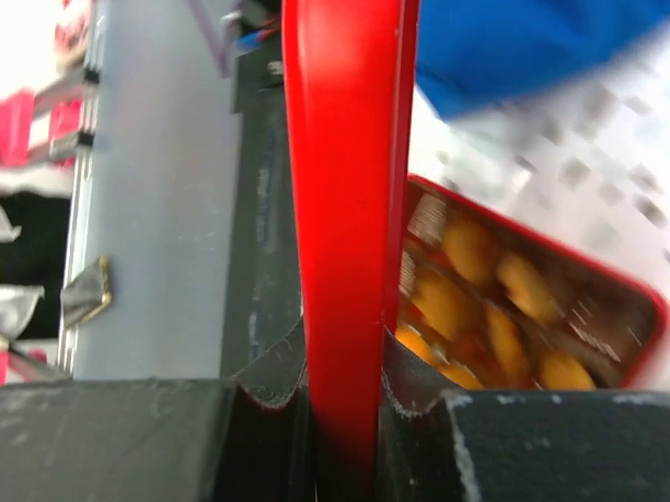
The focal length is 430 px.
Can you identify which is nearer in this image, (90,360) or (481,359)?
(481,359)

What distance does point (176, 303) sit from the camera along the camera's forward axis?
535 millimetres

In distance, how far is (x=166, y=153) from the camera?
58.5 cm

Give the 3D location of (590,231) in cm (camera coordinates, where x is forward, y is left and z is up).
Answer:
(25.7, -15.6, 1.2)

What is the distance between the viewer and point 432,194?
0.277 metres

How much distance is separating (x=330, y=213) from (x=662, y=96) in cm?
27.4

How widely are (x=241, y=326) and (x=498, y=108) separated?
31.7 cm

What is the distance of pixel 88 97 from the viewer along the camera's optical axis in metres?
0.783

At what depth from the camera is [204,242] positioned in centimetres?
50.9

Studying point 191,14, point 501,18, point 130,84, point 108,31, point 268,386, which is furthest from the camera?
point 108,31

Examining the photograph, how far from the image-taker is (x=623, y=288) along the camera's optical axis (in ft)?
0.683

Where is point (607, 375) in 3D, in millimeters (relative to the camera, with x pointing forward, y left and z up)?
(209, -136, -62)

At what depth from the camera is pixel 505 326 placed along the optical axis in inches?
9.56

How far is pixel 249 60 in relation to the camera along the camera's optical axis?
48.2 centimetres

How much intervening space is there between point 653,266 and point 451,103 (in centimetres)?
15.7

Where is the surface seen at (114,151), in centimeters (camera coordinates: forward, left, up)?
(69.7, 35.3, 15.9)

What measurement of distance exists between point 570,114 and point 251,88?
331mm

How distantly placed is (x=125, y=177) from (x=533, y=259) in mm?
616

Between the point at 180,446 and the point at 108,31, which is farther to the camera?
the point at 108,31

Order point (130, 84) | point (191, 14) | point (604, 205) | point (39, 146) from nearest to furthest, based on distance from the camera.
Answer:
1. point (604, 205)
2. point (191, 14)
3. point (130, 84)
4. point (39, 146)

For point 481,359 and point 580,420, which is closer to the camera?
point 580,420

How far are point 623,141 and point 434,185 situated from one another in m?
0.113

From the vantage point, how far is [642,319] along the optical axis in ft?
0.662
